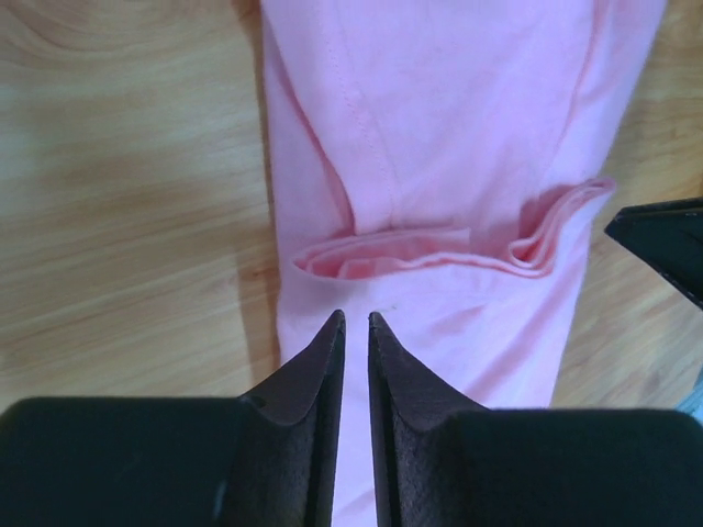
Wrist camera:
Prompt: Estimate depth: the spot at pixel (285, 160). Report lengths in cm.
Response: 15.4

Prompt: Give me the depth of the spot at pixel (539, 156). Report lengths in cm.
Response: 21.2

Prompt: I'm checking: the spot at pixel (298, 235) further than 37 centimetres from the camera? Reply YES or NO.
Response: NO.

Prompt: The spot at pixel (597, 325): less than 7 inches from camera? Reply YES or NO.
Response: NO.

